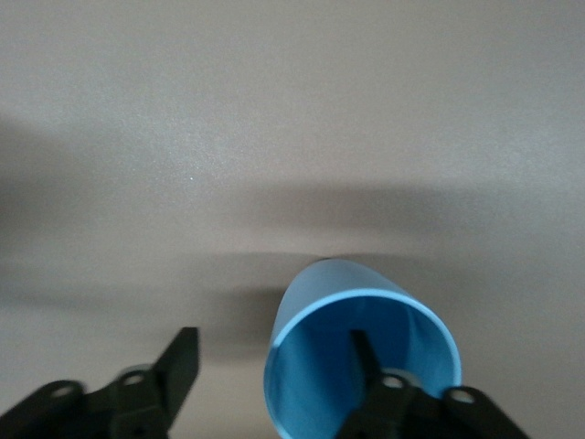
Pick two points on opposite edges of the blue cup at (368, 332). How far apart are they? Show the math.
Physical span ≈ 7.0 cm
Opposite edges: (264, 373), (430, 309)
Span in pixels = √((430 - 264)² + (373 - 309)²) = 178 px
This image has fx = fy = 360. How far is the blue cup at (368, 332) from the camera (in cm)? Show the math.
Distance = focal length × physical span / span in pixels = 360 × 7.0 / 178 = 14.2 cm
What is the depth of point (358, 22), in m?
0.220
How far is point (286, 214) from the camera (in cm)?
23.4
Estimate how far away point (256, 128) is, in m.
0.226
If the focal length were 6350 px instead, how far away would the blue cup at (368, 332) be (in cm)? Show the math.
Distance = focal length × physical span / span in pixels = 6350 × 7.0 / 178 = 249.7 cm
